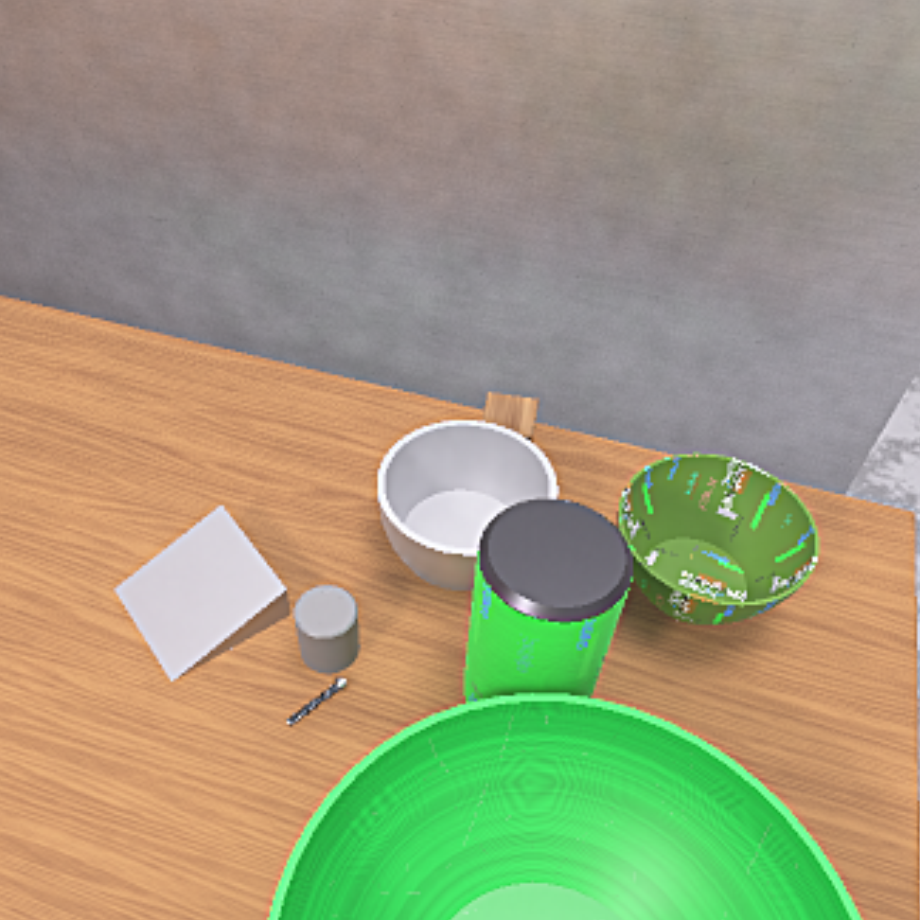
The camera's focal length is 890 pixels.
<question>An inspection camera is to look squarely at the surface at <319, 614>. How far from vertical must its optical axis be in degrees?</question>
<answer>Around 1 degree</answer>
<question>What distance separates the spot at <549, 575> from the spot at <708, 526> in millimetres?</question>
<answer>Around 196 millimeters</answer>
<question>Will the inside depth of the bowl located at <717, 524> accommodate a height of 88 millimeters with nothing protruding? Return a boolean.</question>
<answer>False</answer>
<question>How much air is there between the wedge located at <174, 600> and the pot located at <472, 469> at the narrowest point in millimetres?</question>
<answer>Around 64 millimeters</answer>
